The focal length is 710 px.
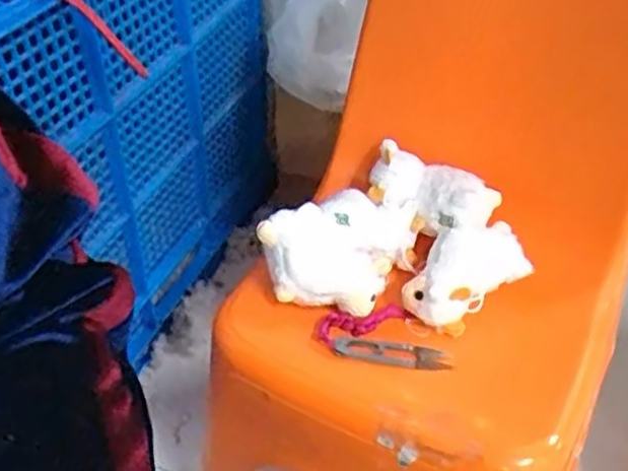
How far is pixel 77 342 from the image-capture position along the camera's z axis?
0.35m

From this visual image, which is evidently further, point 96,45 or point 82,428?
point 96,45

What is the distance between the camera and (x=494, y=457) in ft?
1.76

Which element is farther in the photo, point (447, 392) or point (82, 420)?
point (447, 392)

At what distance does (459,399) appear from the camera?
1.904 ft

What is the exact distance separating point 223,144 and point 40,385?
0.76 m

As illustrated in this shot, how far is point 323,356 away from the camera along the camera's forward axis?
23.68 inches

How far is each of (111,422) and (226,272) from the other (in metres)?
0.81

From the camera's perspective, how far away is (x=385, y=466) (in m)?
0.57

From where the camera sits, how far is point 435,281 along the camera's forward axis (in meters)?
0.64

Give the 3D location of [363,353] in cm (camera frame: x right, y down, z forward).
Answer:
(4.3, 10.1, 60.7)

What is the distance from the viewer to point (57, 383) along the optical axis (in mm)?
333

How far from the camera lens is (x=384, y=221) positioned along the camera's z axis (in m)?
0.69

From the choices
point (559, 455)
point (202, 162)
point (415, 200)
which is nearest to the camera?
point (559, 455)

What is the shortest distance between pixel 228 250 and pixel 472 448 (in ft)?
2.21

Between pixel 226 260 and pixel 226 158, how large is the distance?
171 millimetres

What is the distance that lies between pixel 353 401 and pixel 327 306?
0.315 feet

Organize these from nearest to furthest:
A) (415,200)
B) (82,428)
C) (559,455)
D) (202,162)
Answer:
(82,428) < (559,455) < (415,200) < (202,162)

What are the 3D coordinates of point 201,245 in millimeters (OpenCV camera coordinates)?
(-175, 15, 1107)

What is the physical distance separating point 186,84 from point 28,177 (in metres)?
0.58

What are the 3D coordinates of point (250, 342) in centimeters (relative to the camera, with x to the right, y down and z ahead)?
(-5.4, 9.1, 60.0)

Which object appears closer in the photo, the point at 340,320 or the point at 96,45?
the point at 340,320

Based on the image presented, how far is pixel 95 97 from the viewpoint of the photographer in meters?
0.74
